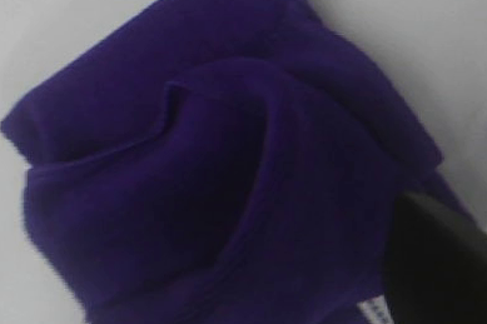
### Must the jaws be moved left so they line up with the towel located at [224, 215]? Yes or no?
no

### Report the depth value at the towel. Use cm. Leave out the unit.
19.9

